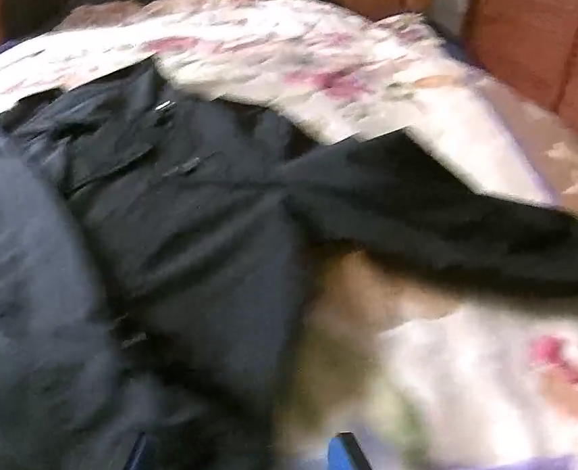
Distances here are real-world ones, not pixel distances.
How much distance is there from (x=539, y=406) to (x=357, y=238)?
143mm

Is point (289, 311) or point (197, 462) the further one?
point (289, 311)

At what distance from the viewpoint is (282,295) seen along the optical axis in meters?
0.207

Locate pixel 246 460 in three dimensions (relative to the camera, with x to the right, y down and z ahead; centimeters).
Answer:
(-1.5, 8.4, 14.8)

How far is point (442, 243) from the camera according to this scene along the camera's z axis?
0.267 metres

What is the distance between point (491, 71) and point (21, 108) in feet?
3.975

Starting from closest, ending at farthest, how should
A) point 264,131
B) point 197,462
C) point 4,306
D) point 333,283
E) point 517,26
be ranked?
point 197,462 → point 4,306 → point 333,283 → point 264,131 → point 517,26

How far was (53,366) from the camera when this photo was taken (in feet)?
0.519

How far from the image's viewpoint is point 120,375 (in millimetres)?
159

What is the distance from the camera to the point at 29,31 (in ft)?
3.979

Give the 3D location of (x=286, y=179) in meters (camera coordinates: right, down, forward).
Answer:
(-0.001, -0.037, 0.291)

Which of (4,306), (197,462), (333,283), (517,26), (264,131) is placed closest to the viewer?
(197,462)

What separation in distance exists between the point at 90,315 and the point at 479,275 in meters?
0.222

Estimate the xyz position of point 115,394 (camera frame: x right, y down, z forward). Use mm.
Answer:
(-68, 60, 152)

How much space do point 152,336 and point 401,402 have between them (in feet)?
0.398

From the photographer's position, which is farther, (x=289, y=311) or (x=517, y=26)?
(x=517, y=26)

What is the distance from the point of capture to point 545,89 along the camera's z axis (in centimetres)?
83.0

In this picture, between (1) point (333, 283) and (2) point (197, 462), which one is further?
(1) point (333, 283)

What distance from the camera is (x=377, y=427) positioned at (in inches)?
7.13

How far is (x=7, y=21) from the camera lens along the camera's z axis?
43.07 inches

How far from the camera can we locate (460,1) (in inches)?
62.06

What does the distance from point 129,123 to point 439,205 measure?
0.873 feet

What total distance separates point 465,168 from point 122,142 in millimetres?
348
